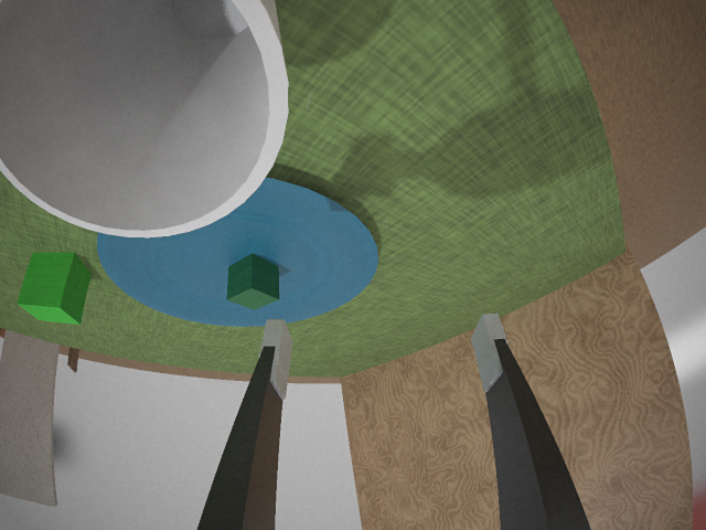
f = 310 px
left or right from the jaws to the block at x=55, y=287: left
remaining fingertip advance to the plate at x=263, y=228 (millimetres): 107
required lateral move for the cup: left
